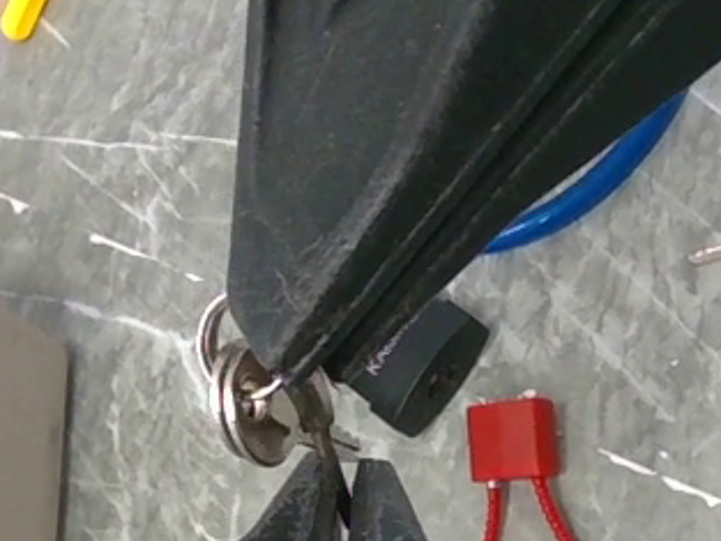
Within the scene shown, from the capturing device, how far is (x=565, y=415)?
39.7 cm

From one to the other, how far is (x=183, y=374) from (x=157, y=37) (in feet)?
0.714

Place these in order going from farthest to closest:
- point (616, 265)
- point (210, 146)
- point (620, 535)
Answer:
point (210, 146) > point (616, 265) > point (620, 535)

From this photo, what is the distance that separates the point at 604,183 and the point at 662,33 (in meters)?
0.328

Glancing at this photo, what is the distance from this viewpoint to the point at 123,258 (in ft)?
1.824

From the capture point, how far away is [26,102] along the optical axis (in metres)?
0.649

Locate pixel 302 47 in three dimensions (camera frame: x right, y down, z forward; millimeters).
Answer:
(-6, -24, 111)

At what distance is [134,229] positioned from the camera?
0.558m

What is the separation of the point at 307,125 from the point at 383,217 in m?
0.015

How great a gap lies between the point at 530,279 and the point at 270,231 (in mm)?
328

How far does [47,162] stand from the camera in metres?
0.617

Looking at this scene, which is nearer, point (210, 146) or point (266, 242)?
point (266, 242)

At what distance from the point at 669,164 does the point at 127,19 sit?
36.2 centimetres

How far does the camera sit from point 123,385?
0.522m

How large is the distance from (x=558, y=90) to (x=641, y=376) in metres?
0.307

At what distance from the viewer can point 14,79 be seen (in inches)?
26.19

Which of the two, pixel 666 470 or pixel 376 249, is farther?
pixel 666 470

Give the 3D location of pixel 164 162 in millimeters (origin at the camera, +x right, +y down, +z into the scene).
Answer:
(-109, -59, 566)

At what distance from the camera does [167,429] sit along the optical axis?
496 millimetres

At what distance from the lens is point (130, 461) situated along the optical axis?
19.70 inches

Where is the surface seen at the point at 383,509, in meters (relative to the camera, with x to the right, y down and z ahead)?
(0.003, 0.028, 0.113)

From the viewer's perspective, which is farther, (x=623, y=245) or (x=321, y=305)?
(x=623, y=245)

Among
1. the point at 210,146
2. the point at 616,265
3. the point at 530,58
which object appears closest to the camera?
the point at 530,58
